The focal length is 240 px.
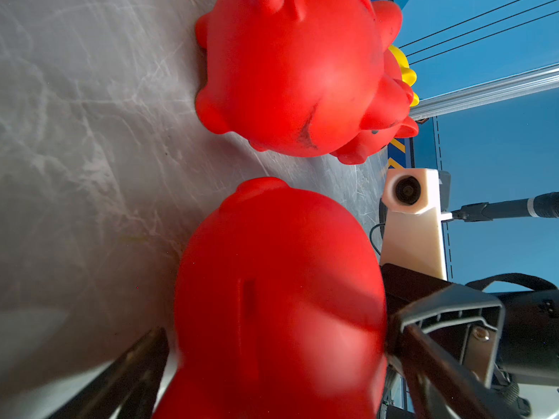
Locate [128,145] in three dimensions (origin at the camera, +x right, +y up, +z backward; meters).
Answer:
(-0.073, 0.029, -0.117)

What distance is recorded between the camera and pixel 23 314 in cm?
8.6

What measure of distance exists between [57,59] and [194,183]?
75 millimetres

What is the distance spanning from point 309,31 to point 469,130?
2.887ft

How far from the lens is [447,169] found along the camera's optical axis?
752mm

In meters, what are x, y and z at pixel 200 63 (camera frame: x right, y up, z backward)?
(-0.051, 0.089, -0.155)

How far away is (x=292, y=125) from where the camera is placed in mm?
127

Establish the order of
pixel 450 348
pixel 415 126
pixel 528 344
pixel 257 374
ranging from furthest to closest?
pixel 415 126 → pixel 528 344 → pixel 450 348 → pixel 257 374

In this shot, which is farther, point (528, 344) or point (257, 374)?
point (528, 344)

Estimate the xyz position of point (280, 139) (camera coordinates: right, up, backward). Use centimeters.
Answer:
(0.0, 3.8, -13.9)

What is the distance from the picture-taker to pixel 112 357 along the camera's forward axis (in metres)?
0.11

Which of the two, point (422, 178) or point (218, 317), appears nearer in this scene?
point (218, 317)

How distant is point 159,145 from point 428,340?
0.15m

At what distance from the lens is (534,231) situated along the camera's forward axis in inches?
24.26

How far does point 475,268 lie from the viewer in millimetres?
671

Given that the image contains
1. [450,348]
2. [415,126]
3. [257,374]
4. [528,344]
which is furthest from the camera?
[415,126]

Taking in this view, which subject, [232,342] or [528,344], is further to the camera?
[528,344]

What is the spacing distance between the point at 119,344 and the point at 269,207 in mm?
90

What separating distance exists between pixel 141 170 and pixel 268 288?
0.288 feet

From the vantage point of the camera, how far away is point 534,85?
0.65m

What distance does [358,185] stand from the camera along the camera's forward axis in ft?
1.50

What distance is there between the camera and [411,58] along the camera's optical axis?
2.105 feet

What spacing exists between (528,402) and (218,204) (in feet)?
1.03
